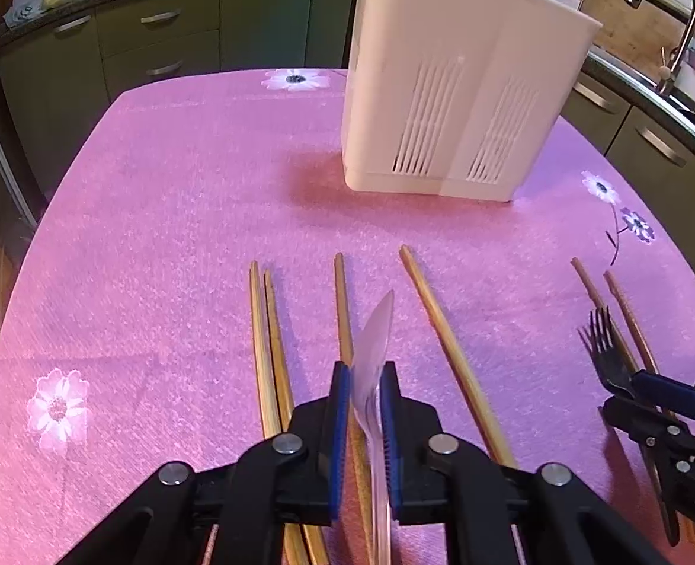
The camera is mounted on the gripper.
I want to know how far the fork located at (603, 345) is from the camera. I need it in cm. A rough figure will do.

It's 19 cm away.

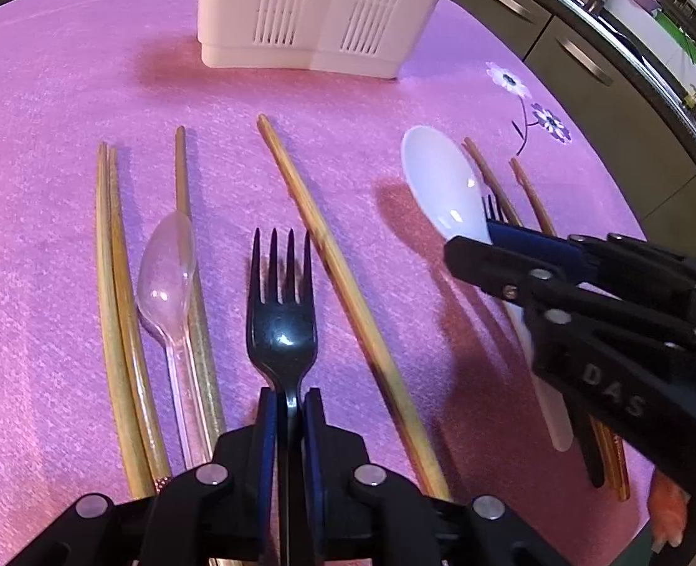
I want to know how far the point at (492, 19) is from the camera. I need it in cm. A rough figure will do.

It's 63 cm away.

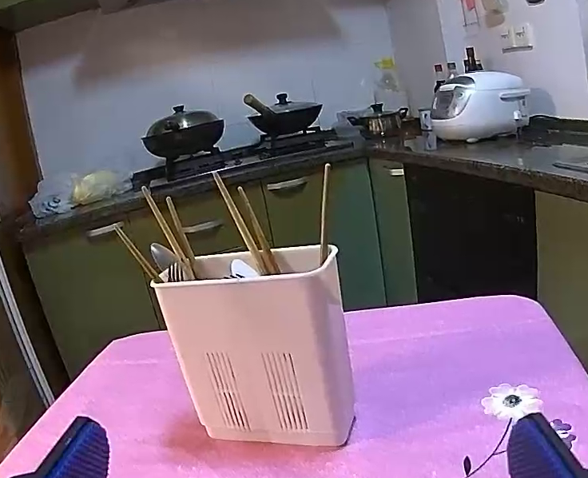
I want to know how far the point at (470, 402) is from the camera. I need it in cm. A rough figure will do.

It's 40 cm away.

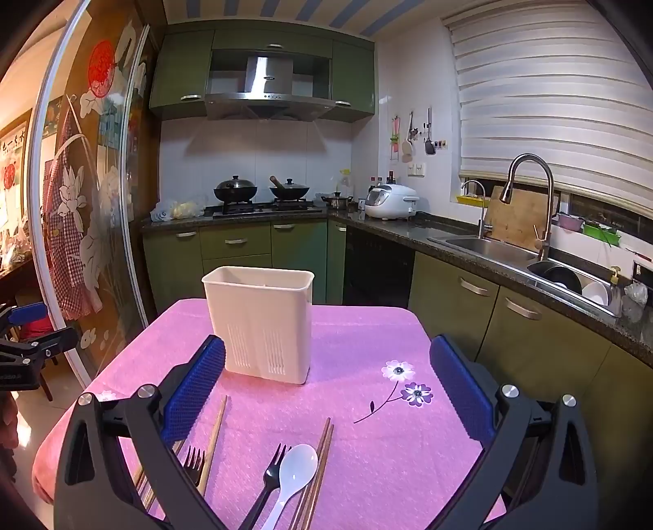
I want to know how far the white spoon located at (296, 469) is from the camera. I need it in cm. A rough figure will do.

It's 20 cm away.

